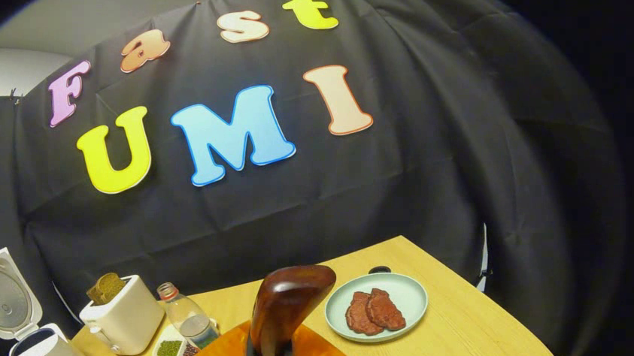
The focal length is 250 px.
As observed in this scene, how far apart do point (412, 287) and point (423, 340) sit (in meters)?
0.13

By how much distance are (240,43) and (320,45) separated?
29.6 cm

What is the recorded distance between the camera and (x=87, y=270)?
1.894ft

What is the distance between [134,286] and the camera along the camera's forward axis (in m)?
0.41

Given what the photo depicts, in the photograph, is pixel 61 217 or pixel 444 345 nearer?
pixel 444 345

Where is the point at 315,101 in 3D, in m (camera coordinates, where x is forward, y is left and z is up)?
(0.791, -0.006, 0.295)

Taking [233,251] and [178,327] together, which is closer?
[178,327]

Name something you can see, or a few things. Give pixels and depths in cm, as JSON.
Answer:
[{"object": "dark wooden spoon", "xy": [286, 303], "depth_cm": 7.4}, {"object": "plastic bottle", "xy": [186, 313], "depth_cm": 28.3}, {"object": "white toaster", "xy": [123, 317], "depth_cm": 32.1}]

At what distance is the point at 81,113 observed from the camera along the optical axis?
1.905ft

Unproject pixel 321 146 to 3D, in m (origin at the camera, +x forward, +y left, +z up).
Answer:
(0.786, -0.017, 0.118)

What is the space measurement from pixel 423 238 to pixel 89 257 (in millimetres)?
1270

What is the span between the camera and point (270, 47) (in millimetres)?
772

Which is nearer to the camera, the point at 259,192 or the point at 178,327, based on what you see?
the point at 178,327

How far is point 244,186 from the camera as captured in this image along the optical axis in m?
0.74

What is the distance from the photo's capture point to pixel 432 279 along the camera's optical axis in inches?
17.06

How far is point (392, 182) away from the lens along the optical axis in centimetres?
80.9

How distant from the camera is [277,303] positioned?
7.4 centimetres

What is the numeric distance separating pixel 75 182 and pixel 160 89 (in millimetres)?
526
